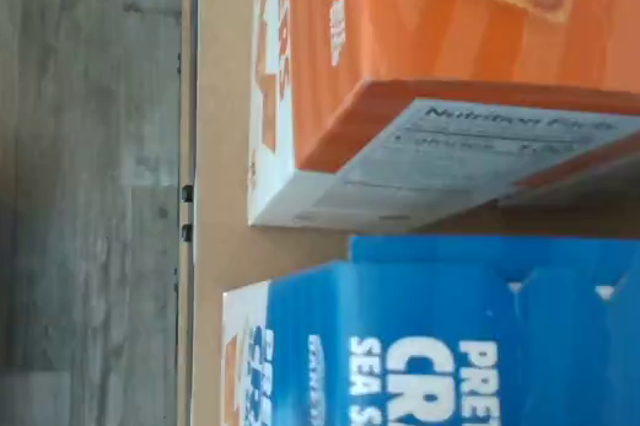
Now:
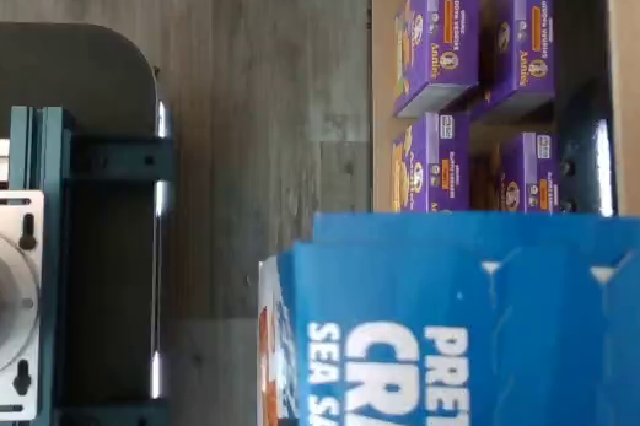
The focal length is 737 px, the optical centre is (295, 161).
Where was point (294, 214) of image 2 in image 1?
[101, 260]
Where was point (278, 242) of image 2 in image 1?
[84, 290]
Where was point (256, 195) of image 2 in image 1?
[61, 242]
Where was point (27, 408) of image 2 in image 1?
out of view
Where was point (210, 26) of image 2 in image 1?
[17, 69]
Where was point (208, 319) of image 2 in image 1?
[4, 375]
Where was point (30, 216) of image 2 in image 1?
out of view
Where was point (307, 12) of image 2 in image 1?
[121, 56]
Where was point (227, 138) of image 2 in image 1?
[32, 183]
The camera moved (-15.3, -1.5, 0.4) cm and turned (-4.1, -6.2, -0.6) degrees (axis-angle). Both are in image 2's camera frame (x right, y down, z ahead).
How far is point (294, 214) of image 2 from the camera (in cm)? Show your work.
In image 1: (101, 260)
Lens distortion: small
With the camera's turn undone = (101, 260) rotated by (4.1, 6.2, 0.6) degrees = (185, 204)
Shift in x = 185 - 294 = -109 px
Pixels from centre = 185 - 295 = -110 px
Depth = (focal length × move right - pixels from centre × move ahead) / shift = (737 × (-15.3) - (-110) × 0.4) / (-109) = (-11276.1 - (-44)) / (-109) = -11232.1 / (-109) = 103.0 cm
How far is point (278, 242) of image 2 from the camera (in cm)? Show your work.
In image 1: (84, 290)
Lens distortion: small
With the camera's turn undone = (84, 290) rotated by (4.1, 6.2, 0.6) degrees = (169, 232)
Shift in x = 169 - 278 = -109 px
Pixels from centre = 169 - 295 = -126 px
Depth = (focal length × move right - pixels from centre × move ahead) / shift = (737 × (-15.3) - (-126) × 0.4) / (-109) = (-11276.1 - (-50.4)) / (-109) = -11225.7 / (-109) = 103.0 cm
